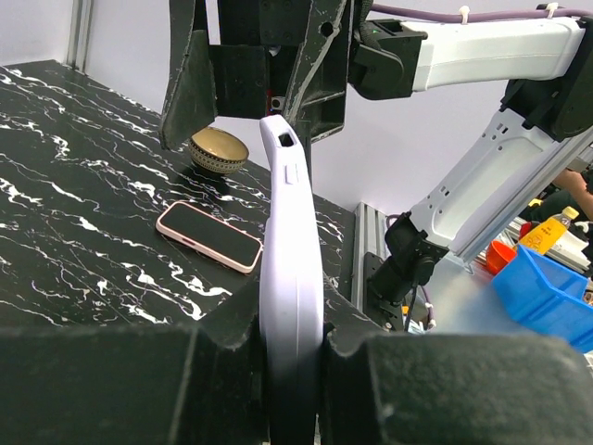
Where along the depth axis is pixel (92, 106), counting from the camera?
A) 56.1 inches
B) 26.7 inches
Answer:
B)
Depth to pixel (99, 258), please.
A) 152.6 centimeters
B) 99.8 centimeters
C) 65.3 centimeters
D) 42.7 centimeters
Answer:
D)
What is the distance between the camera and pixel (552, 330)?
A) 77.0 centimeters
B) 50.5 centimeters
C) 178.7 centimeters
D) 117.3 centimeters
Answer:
A)
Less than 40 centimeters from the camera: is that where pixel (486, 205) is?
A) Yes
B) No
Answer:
B)
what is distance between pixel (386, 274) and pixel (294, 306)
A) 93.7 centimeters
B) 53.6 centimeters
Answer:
B)
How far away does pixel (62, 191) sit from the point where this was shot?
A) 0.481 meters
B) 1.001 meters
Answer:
A)
